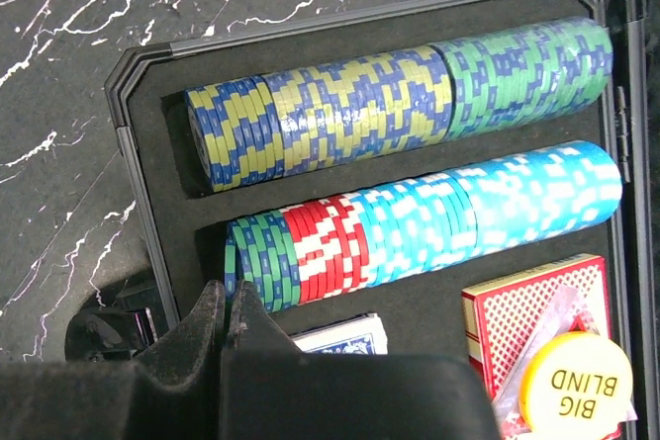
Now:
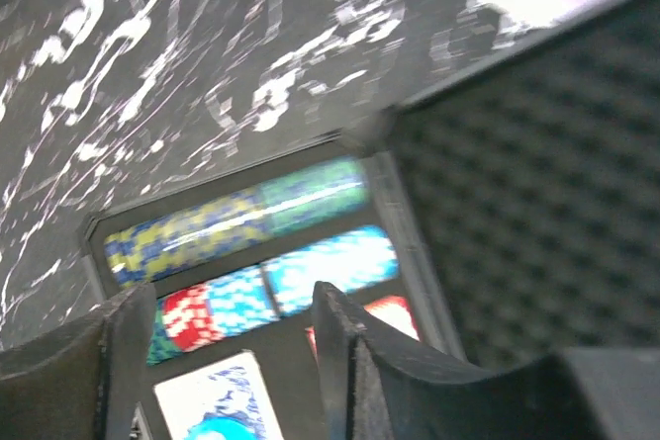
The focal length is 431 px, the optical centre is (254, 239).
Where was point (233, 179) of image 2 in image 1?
[389, 27]
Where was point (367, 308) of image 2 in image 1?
[551, 271]
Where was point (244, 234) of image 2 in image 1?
[409, 127]
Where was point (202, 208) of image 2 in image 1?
[344, 68]
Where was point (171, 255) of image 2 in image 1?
[286, 146]
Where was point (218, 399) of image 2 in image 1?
hidden
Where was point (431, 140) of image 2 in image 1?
out of view
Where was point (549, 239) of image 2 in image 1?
out of view
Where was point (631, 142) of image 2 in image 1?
out of view
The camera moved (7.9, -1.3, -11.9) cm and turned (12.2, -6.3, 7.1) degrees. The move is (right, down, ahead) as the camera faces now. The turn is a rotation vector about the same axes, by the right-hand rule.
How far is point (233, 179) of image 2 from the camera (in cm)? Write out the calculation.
Match in image 1: (389, 27)
Lens distortion: small
Corrected for the turn = (389, 27) rotated by (-12.2, 6.3, -7.1) degrees = (409, 109)
Disparity in x = 409 - 233 = 176 px
Pixels from centre = 409 - 254 = 155 px
Depth = (focal length * move right - pixels from centre * move ahead) / disparity = (431 * 7.9 - 155 * (-11.9)) / 176 = (3404.9 - (-1844.5)) / 176 = 5249.4 / 176 = 29.8 cm
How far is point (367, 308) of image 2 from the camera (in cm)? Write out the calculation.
Match in image 1: (551, 271)
Lens distortion: small
Corrected for the turn = (551, 271) rotated by (-12.2, 6.3, -7.1) degrees = (646, 328)
Disparity in x = 646 - 367 = 279 px
Pixels from centre = 646 - 254 = 392 px
Depth = (focal length * move right - pixels from centre * move ahead) / disparity = (431 * 7.9 - 392 * (-11.9)) / 279 = (3404.9 - (-4664.8)) / 279 = 8069.7 / 279 = 28.9 cm
